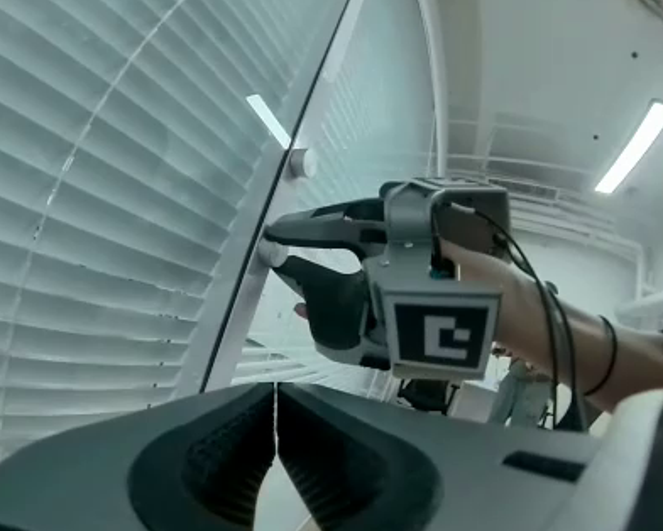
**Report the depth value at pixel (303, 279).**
Estimated at 22.5 cm.

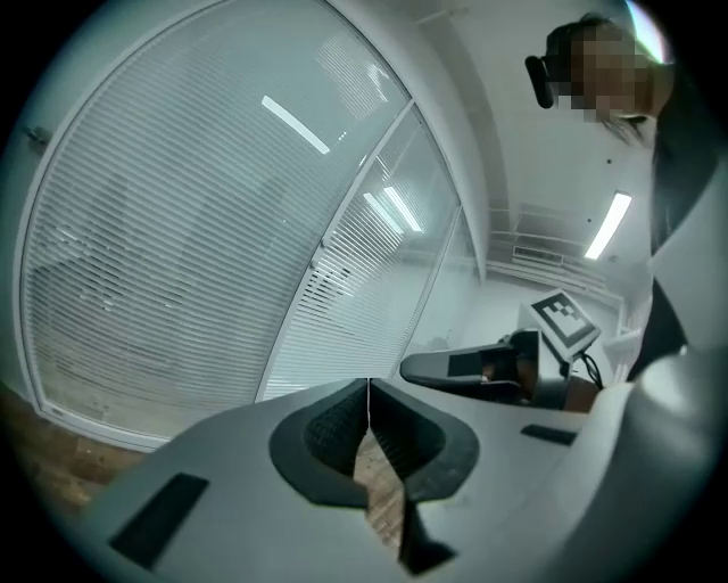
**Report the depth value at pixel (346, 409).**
Estimated at 7.8 cm.

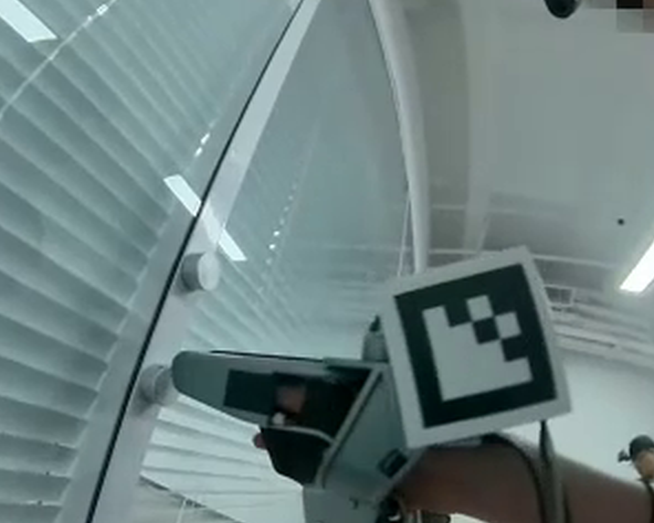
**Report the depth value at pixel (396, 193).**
Estimated at 178.5 cm.

